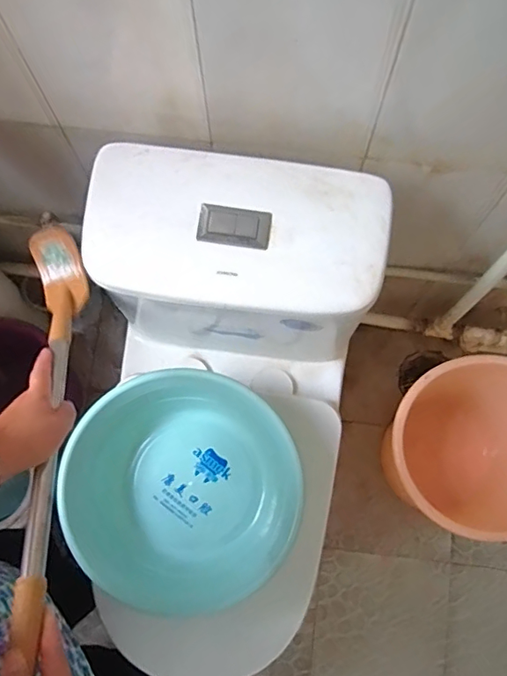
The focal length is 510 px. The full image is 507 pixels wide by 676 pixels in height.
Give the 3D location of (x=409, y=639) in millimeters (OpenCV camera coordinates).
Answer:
(345, 669, 1029)

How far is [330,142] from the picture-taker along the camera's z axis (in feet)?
2.167

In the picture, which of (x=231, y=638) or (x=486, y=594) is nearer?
(x=231, y=638)

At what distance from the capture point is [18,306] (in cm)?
109.3

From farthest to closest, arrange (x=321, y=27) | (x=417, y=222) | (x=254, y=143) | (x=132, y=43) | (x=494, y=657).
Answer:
(x=494, y=657)
(x=417, y=222)
(x=254, y=143)
(x=132, y=43)
(x=321, y=27)

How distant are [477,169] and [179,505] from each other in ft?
2.040

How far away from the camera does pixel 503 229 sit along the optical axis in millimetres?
780

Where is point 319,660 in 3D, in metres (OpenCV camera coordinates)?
(0.146, 0.710, 1.018)

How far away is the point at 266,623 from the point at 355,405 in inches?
22.87

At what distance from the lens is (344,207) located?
0.633 metres

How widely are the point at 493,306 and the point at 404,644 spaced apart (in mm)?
750

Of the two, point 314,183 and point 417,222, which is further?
point 417,222

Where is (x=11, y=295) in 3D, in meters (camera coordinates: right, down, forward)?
(-0.500, -0.077, 1.082)

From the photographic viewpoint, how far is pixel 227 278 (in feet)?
2.003

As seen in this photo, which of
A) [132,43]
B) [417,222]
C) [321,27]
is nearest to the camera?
[321,27]

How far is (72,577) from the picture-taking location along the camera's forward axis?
0.956 meters

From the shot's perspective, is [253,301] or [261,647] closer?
[253,301]

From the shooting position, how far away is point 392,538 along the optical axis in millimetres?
1098

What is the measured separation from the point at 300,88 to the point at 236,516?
560 mm

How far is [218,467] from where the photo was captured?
0.756 metres

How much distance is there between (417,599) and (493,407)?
1.500ft

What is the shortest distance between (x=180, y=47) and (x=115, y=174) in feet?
0.505

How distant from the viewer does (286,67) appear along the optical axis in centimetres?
58.2
